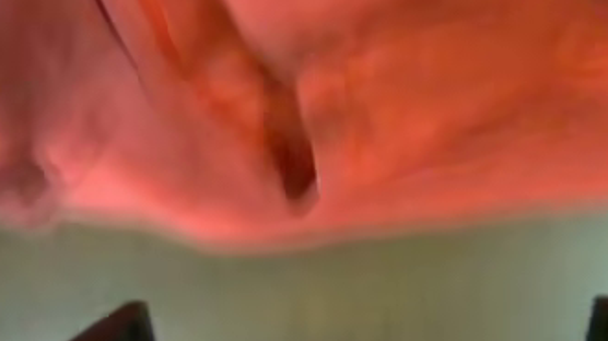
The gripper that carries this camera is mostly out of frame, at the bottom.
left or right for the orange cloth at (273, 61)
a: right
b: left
b
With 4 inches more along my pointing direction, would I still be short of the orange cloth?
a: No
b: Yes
b
